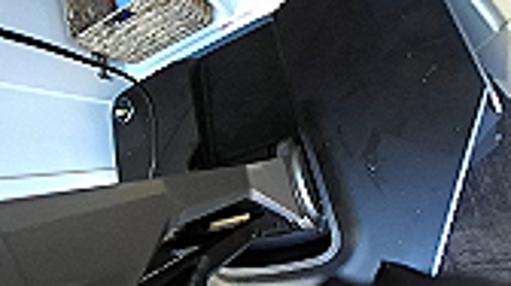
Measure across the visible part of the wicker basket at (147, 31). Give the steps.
Physical span ≈ 30.1 cm
Edges: (71, 31), (193, 31)
Span in the image = 193 − 71 = 122 px
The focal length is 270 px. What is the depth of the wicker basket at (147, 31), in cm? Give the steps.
Distance from the camera = focal length × physical span ÷ span in the image = 270 × 30.1 ÷ 122 = 66.6 cm
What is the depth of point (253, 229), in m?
0.25
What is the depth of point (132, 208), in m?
0.13
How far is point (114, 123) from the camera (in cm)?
60.0
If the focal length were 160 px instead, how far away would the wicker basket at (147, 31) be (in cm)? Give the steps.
Distance from the camera = focal length × physical span ÷ span in the image = 160 × 30.1 ÷ 122 = 39.5 cm
